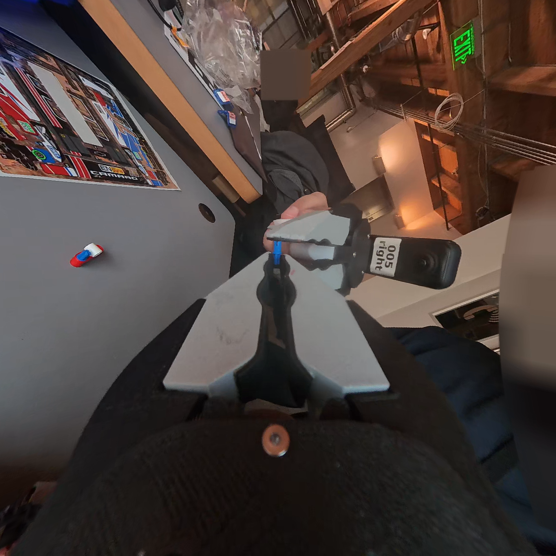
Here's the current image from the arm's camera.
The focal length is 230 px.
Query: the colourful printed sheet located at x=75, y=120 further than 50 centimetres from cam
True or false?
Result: False.
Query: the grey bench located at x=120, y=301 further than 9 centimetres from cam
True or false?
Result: True.
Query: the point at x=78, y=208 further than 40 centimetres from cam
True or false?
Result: False.
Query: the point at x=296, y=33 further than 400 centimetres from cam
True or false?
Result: True.
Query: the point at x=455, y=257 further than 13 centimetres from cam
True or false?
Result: True.
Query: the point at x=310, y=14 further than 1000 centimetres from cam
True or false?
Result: False.
